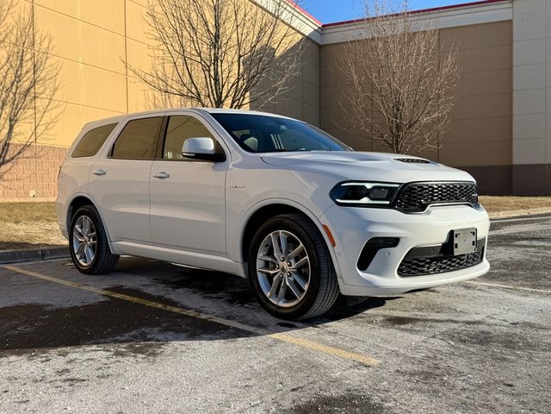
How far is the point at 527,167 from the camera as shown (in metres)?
25.4

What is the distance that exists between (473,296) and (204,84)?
1225cm

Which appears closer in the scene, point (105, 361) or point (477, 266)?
point (105, 361)

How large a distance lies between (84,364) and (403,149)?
1807 centimetres

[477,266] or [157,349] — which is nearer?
[157,349]

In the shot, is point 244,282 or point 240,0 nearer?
point 244,282

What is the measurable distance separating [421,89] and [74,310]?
1656cm

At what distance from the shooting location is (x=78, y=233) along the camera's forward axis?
21.1 feet

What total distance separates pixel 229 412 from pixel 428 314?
2399 mm

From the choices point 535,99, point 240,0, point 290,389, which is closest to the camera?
point 290,389

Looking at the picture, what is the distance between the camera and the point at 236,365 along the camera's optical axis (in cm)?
333

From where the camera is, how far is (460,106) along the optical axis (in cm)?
2650

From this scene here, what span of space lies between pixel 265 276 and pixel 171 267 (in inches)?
110

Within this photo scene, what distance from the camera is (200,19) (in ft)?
42.9

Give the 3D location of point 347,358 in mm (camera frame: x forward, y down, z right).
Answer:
(3428, 999, 475)

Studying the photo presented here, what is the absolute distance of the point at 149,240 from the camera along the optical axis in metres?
5.41

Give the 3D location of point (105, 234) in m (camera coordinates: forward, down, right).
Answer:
(6.05, 0.32, -1.98)

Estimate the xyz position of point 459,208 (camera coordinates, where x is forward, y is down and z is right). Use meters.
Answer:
(4.29, 0.01, 1.52)

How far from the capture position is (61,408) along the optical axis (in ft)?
8.95

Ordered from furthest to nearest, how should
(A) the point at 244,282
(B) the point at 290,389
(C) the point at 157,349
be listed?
(A) the point at 244,282
(C) the point at 157,349
(B) the point at 290,389

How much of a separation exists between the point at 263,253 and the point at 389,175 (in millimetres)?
1237

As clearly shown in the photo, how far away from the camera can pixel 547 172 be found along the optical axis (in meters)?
25.0

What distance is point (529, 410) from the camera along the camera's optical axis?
2689 mm
